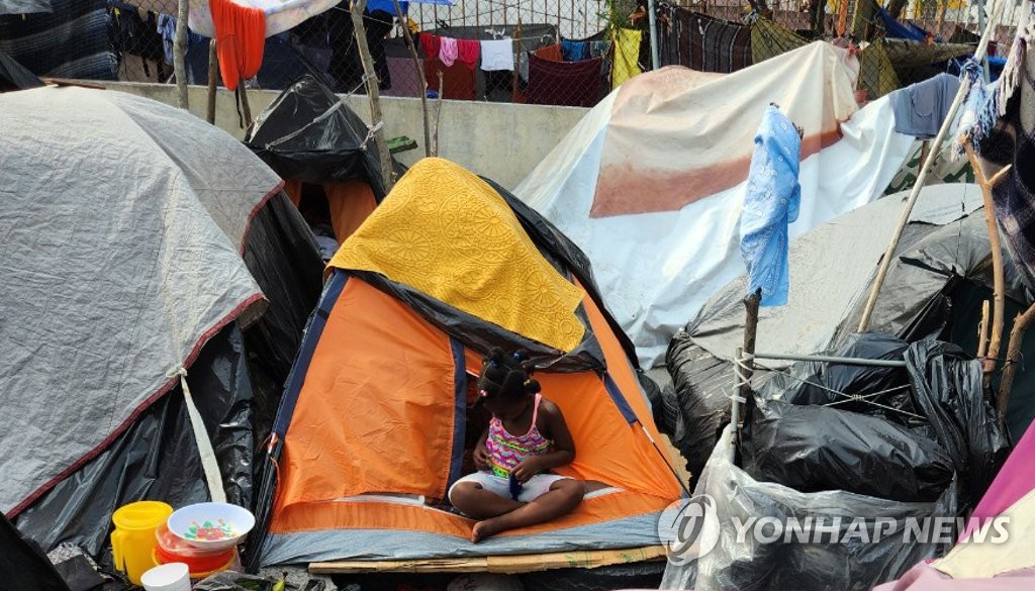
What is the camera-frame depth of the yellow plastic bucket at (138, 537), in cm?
342.6
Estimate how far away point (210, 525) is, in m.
3.445
